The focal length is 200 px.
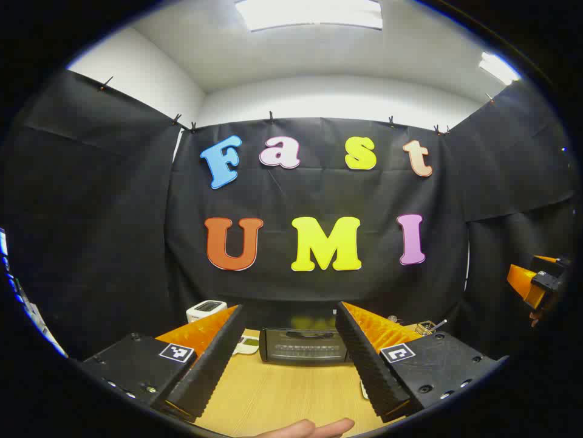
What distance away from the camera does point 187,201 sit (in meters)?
0.935

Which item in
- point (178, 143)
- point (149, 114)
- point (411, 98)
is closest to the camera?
point (149, 114)

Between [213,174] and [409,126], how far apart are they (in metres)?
1.247

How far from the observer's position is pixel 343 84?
4.540 feet

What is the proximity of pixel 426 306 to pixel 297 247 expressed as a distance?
757 millimetres

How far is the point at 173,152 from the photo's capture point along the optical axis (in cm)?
95.2

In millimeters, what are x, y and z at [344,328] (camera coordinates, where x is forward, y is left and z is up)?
(114, -38, -88)

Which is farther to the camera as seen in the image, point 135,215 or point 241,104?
point 241,104

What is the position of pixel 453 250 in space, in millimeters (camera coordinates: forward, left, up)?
(720, -828, -178)

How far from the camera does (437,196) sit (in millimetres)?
819

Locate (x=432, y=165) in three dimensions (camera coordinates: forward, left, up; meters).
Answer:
(0.860, -0.808, 0.357)

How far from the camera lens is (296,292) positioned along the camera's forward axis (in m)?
0.854

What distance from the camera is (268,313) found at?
83.4 cm

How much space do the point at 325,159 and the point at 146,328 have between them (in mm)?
1391

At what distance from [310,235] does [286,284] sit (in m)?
0.286

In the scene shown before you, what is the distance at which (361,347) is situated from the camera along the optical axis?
8.0 centimetres

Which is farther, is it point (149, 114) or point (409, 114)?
point (409, 114)

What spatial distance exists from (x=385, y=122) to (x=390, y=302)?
3.864ft

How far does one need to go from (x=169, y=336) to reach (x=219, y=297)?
36.16 inches

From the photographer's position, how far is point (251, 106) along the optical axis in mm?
1425

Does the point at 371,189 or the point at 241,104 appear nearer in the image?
the point at 371,189

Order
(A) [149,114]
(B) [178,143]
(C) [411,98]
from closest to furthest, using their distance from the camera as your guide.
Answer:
(A) [149,114], (B) [178,143], (C) [411,98]

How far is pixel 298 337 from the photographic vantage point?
47.0 centimetres
